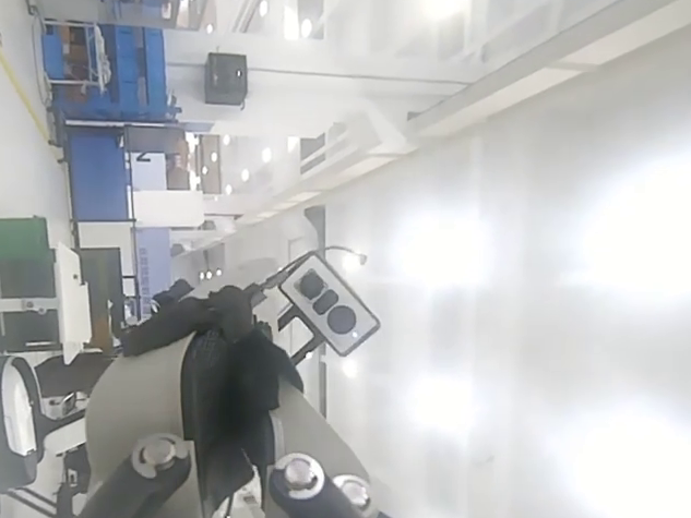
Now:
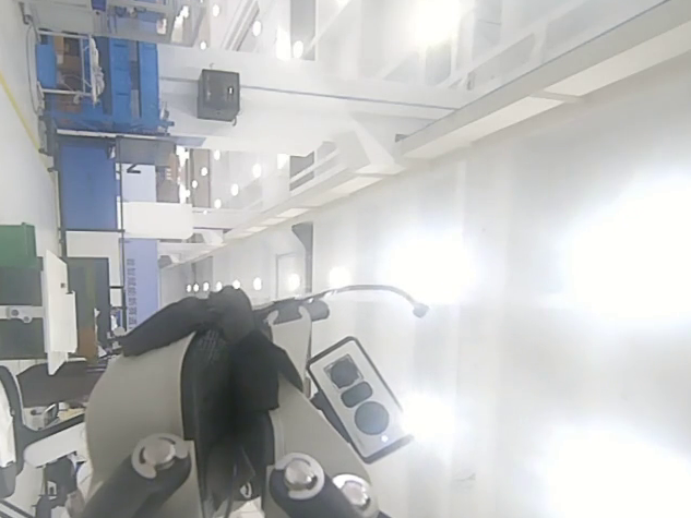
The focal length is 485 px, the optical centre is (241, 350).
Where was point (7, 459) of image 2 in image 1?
[27, 448]
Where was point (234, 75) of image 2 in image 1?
[241, 58]
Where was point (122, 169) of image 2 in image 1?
[132, 158]
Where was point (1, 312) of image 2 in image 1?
[17, 304]
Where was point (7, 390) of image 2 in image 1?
[25, 381]
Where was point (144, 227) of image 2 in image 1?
[155, 216]
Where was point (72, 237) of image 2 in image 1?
[84, 228]
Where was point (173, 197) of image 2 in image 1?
[183, 185]
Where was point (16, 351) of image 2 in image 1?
[33, 343]
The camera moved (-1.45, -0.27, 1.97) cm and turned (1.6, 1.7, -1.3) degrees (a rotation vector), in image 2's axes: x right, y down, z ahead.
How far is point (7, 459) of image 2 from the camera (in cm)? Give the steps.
Match in image 1: (27, 448)
Lens distortion: small
With the camera's turn undone = (27, 448) rotated by (-1.6, -1.7, 1.3) degrees = (6, 458)
Shift in x = 6 - 7 = -1 px, too small to triangulate
Depth ≈ 234.6 cm
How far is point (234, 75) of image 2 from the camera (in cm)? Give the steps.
Match in image 1: (241, 58)
Lens distortion: small
With the camera's turn undone = (241, 58) rotated by (-1.6, -1.7, 1.3) degrees = (233, 76)
Shift in x = 233 - 234 = -1 px, too small to triangulate
Depth ≈ 479.1 cm
